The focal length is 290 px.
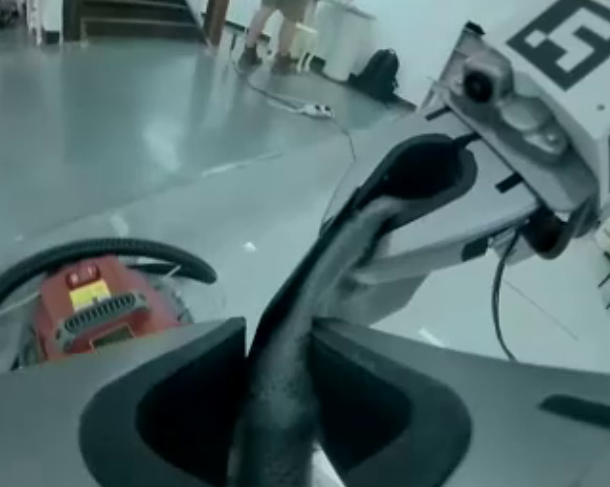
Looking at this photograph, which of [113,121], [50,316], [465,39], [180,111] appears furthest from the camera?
[465,39]

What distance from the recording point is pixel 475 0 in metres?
1.90

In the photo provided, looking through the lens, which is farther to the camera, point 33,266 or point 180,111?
point 180,111

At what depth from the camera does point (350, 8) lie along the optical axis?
2192mm

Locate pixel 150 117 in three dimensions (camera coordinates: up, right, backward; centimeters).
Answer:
(50.7, -63.6, -99.7)

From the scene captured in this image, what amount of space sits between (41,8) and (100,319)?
2.27m

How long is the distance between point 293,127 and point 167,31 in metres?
1.78

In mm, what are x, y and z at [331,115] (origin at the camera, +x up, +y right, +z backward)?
(806, 188, -1717)

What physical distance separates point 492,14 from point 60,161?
330.8 cm

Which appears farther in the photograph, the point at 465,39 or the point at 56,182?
the point at 465,39

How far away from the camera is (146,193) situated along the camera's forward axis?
72.6cm

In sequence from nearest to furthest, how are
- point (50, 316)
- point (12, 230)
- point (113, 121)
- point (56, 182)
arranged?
point (50, 316), point (12, 230), point (56, 182), point (113, 121)

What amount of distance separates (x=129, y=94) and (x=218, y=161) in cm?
65.0

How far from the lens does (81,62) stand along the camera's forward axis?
1125mm

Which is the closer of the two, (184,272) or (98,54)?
(184,272)

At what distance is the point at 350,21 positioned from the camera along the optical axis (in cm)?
227.0

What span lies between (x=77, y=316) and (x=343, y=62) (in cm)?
303.6

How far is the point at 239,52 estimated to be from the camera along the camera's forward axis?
2.26 metres

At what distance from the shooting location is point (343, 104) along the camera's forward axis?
2.06m

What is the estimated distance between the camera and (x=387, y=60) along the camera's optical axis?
7.926 feet

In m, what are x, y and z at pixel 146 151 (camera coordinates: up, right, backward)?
(0.300, -0.538, -0.848)

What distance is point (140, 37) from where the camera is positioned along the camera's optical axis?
1761 millimetres

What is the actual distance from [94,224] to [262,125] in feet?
3.10
